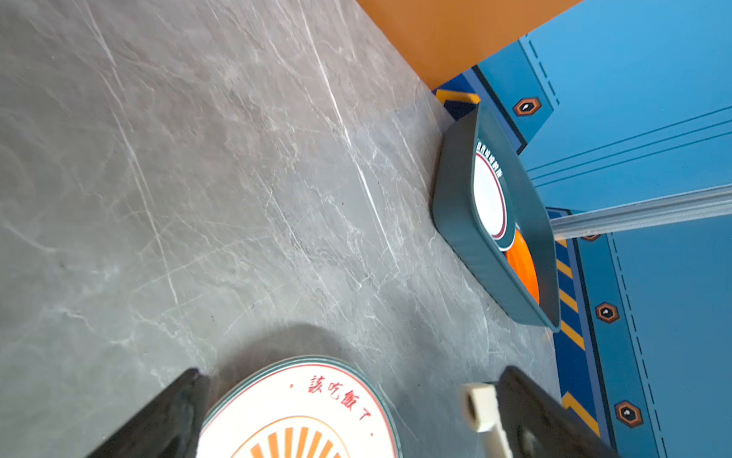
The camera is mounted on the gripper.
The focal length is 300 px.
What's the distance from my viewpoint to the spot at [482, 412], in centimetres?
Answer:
around 25.9 centimetres
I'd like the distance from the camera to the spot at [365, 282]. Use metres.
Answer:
around 0.321 metres
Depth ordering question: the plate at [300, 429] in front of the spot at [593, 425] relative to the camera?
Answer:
yes
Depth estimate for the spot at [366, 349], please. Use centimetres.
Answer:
around 30.5 centimetres
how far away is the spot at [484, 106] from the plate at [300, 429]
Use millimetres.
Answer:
around 489 millimetres
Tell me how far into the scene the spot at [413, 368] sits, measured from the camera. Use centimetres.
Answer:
around 35.5 centimetres
